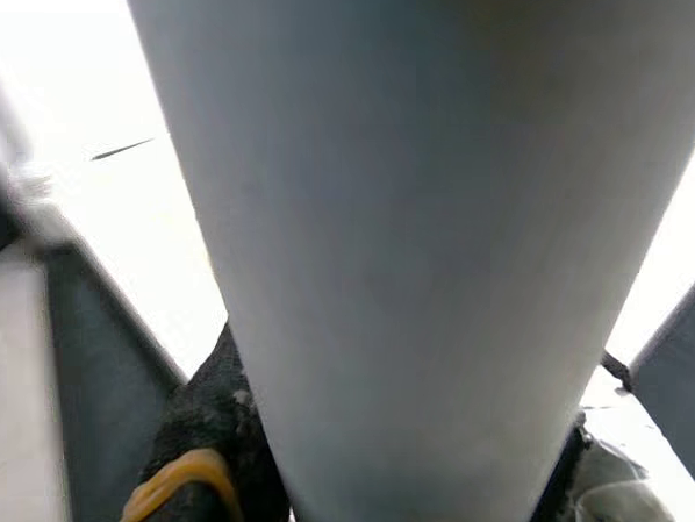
(1) How far from the spot at pixel (100, 380) is the spot at pixel (291, 35)?
A: 23.1 centimetres B: 41.4 centimetres
Solution: A: 23.1 centimetres
(2) Camera distance of the spot at pixel (391, 257)?
A: 4.4 centimetres B: 19.7 centimetres C: 9.3 centimetres
Solution: A: 4.4 centimetres
(3) Camera distance of the spot at pixel (100, 380)?
A: 38.7 centimetres B: 22.5 centimetres C: 66.8 centimetres D: 115.3 centimetres
Solution: B: 22.5 centimetres
(4) What's the range from the camera to the spot at pixel (295, 491)?
A: 11.9 centimetres B: 3.3 centimetres C: 6.2 centimetres D: 22.8 centimetres
Solution: C: 6.2 centimetres
(5) what is distance of the spot at pixel (502, 209) to the camera
A: 4.2 centimetres B: 2.9 centimetres C: 6.0 centimetres
Solution: A: 4.2 centimetres
